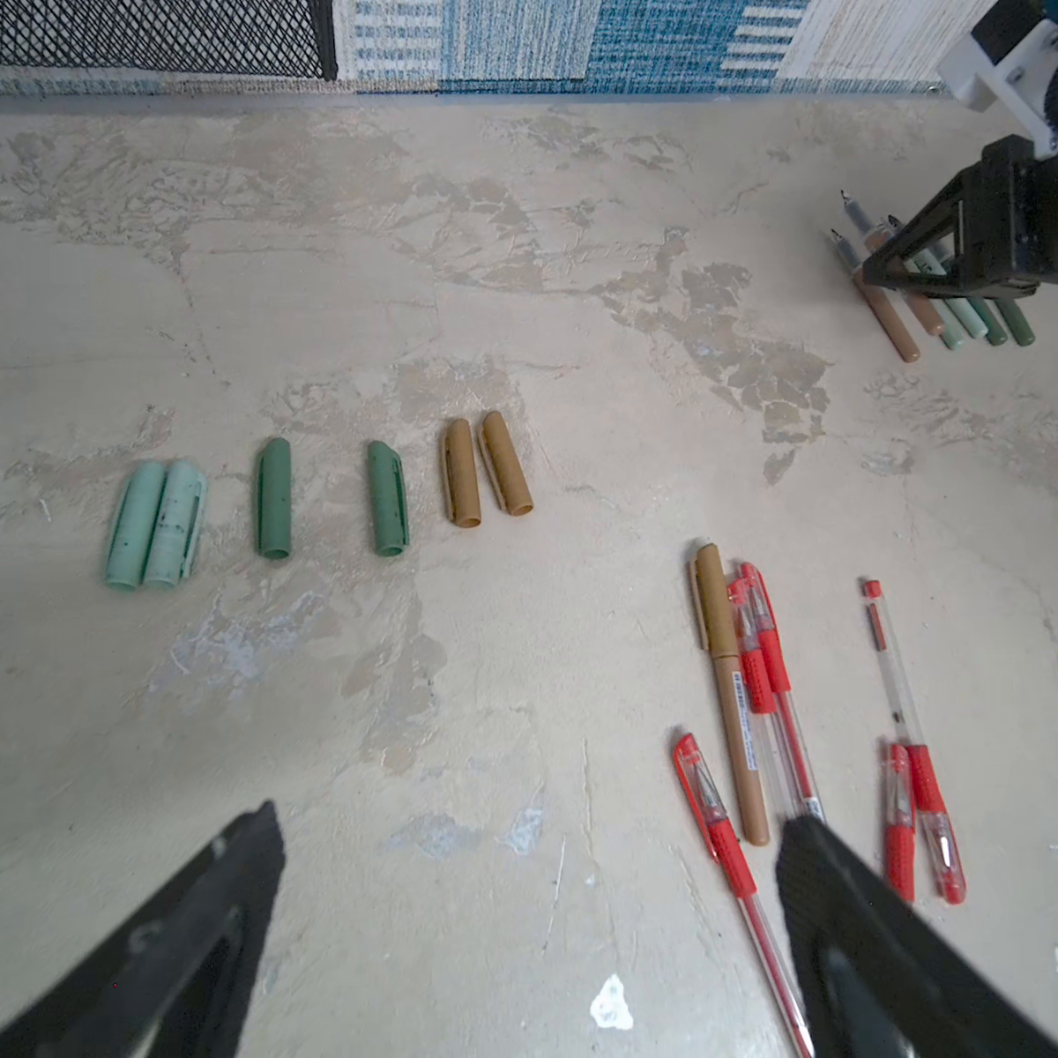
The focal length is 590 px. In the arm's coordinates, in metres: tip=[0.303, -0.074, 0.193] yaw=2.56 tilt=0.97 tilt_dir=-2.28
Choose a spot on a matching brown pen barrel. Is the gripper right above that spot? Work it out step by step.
Matching brown pen barrel: at (705, 567)
Spot straight below the gripper: (447, 857)
Offset right in the image: about 0.133 m
Offset up in the image: about 0.128 m
Image right, in the arm's axes = (cos(yaw), sin(yaw)) = (cos(2.56), sin(2.56)) = (-0.836, 0.549)
Image up, in the arm's axes = (-sin(yaw), cos(yaw)) = (-0.549, -0.836)
Move = offset right * image right + offset up * image up = 0.133 * (-0.836, 0.549) + 0.128 * (-0.549, -0.836) = (-0.181, -0.034) m
Target = tip + move = (0.303, -0.074) + (-0.181, -0.034) = (0.122, -0.108) m
Length of the move = sqrt((-0.181)^2 + (-0.034)^2) = 0.184 m
Lined up (within 0.02 m)? 0.184 >= 0.02, so no
